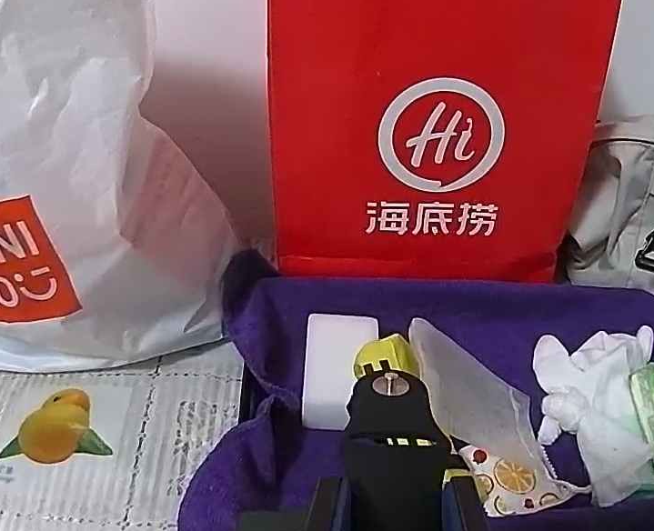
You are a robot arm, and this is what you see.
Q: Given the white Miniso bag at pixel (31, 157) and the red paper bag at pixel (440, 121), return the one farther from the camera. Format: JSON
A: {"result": "red paper bag"}
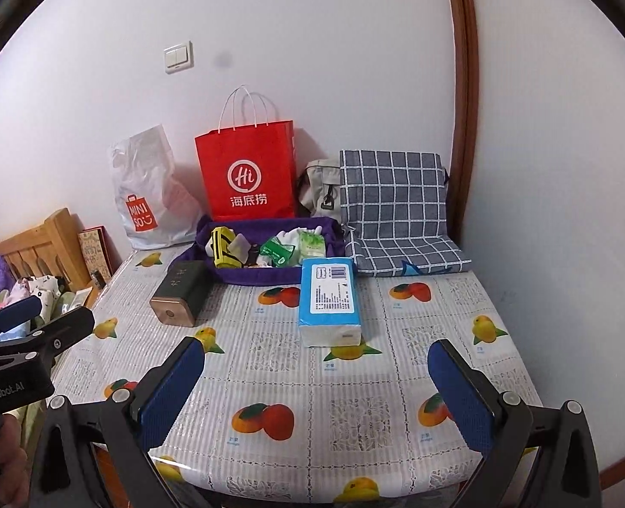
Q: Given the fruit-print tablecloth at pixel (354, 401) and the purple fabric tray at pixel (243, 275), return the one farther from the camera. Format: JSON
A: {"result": "purple fabric tray"}
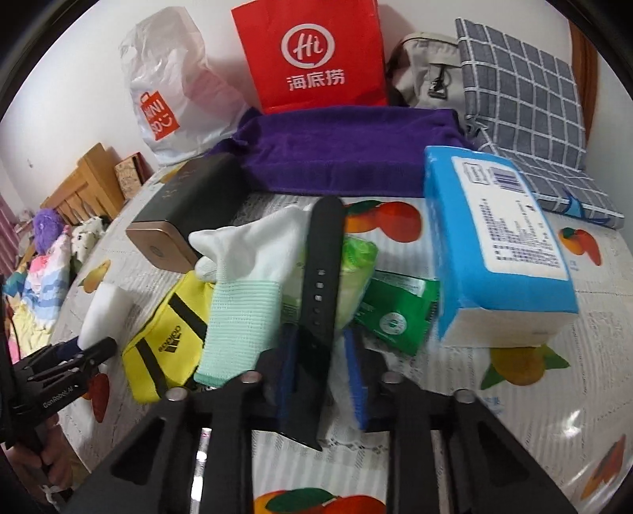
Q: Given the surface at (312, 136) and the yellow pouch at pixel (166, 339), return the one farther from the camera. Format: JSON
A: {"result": "surface at (312, 136)"}
